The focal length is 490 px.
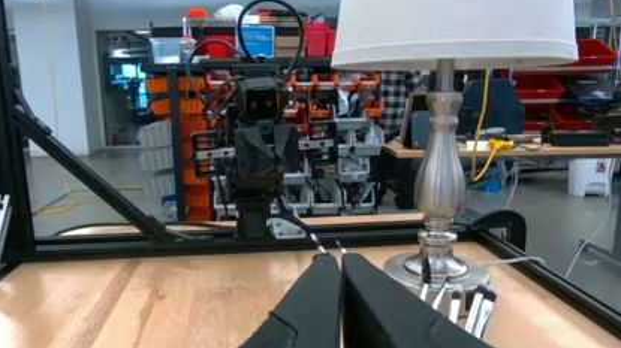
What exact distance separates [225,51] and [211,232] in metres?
1.86

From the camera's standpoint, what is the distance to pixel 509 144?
240.3 centimetres

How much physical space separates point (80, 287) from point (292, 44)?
1.84m

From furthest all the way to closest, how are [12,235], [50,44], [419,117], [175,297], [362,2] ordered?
[50,44] > [419,117] > [12,235] > [175,297] > [362,2]

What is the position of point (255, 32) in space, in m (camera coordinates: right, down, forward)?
(-0.260, -0.658, 2.245)

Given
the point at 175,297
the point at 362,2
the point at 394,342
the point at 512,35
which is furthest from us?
the point at 175,297

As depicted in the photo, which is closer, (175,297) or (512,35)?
(512,35)

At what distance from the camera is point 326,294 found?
0.262 feet

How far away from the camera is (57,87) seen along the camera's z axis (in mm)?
5046

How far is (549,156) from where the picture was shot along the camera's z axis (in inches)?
94.54

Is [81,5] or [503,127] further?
[81,5]

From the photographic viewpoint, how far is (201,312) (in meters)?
0.55

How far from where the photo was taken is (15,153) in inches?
26.52

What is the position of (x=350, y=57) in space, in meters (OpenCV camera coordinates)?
(0.041, -0.122, 0.512)

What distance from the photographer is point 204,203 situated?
2.59 m

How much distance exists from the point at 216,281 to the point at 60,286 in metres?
0.21

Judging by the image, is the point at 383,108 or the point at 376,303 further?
the point at 383,108

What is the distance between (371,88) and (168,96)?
106.4 cm

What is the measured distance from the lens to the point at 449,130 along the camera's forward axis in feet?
1.81

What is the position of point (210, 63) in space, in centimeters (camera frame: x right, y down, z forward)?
(-49.5, -54.2, 235.8)

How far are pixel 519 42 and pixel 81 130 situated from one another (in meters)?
5.42

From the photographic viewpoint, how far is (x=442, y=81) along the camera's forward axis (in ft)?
1.78

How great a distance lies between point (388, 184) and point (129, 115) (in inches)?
150.58
